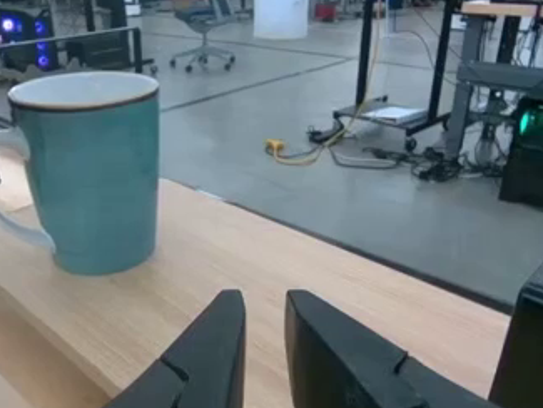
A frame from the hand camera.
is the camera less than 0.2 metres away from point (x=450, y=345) no
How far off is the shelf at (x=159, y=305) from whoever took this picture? 0.32 metres
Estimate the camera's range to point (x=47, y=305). 0.31 metres
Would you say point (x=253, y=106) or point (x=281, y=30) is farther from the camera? point (x=281, y=30)
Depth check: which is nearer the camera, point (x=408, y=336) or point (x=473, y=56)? point (x=408, y=336)
